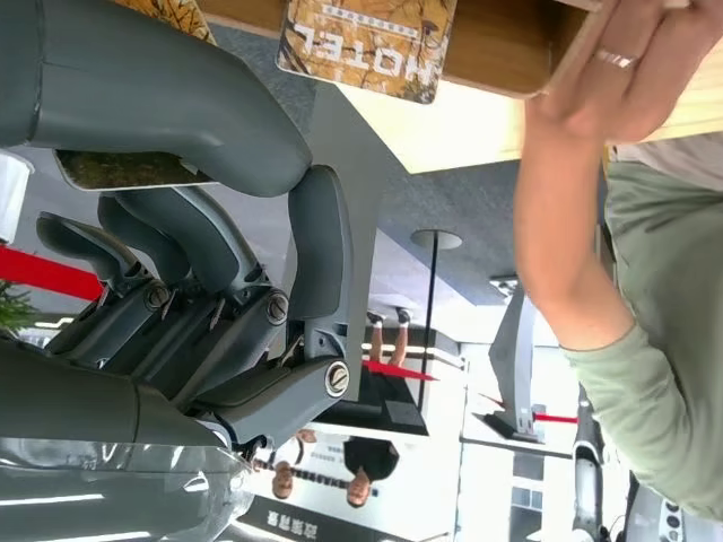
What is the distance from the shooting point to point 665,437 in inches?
20.29

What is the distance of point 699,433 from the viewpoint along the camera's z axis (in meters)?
0.52

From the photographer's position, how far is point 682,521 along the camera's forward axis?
131.4cm

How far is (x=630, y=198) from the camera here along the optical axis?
0.70 metres

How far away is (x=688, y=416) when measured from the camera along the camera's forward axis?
1.712ft
